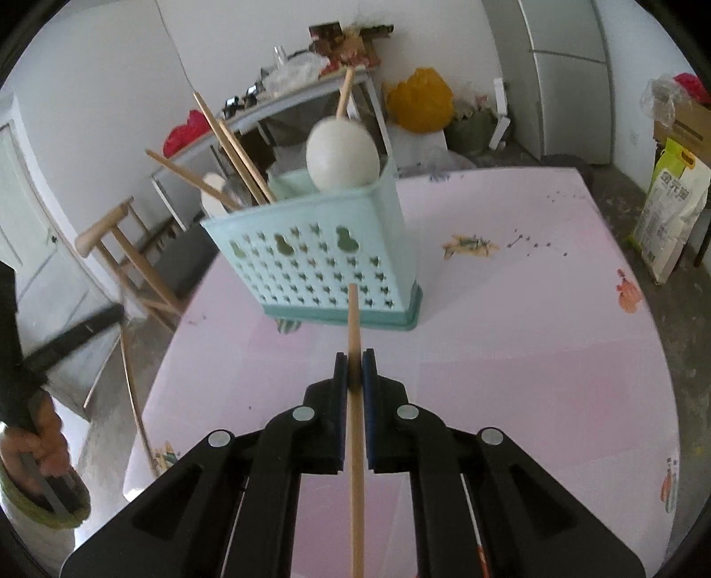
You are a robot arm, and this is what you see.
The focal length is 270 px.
Which sits in front relative to the camera, point (425, 86) or point (201, 143)?
point (201, 143)
Need depth of point (201, 127) from the camera. No need to be exact.
38 inches
Does point (500, 321) sit beyond the 20 inches mark from the camera? Answer yes or no.
no
Compute the depth of point (373, 97) in camera coordinates. No need to be exact.
43 inches
